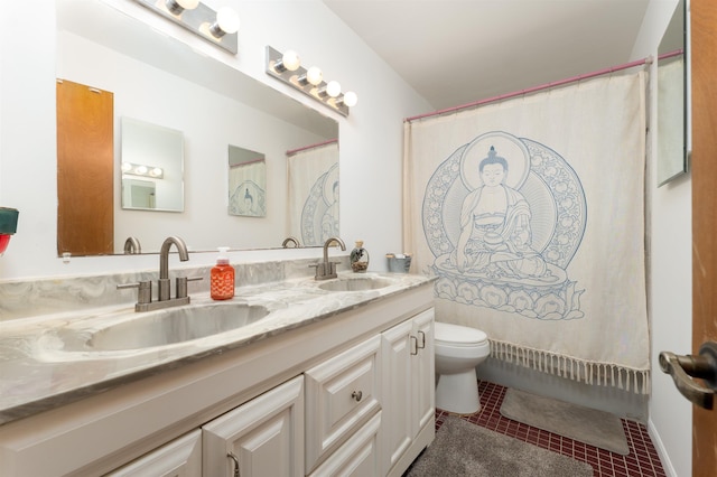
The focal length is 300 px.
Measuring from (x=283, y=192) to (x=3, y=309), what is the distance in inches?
39.9

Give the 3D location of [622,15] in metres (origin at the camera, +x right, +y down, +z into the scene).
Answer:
(1.53, -1.30, 1.75)

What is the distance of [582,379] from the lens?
5.97 ft

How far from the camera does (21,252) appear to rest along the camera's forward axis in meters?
0.78

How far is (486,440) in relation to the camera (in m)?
1.57

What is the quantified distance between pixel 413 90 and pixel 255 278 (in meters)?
2.18

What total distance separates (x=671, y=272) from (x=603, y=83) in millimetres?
1091

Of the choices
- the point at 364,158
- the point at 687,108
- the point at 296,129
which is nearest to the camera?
the point at 687,108

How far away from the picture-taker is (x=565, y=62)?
2234mm

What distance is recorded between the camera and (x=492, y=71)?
2.35 metres

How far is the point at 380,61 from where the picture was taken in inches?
86.4

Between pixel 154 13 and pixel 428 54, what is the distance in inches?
67.9

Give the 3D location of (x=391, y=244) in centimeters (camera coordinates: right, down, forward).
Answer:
(25, 5, 229)

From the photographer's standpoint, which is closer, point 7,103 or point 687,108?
point 7,103

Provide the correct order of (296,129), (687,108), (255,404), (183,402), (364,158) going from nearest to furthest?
(183,402), (255,404), (687,108), (296,129), (364,158)

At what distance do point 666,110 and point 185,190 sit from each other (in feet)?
6.81

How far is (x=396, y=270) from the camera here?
209 cm

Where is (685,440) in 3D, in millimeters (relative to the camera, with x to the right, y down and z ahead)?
(1277, 791, 1179)

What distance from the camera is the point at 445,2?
169cm

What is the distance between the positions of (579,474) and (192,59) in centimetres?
238

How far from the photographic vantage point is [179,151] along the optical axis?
44.3 inches

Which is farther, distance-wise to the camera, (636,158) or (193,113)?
(636,158)
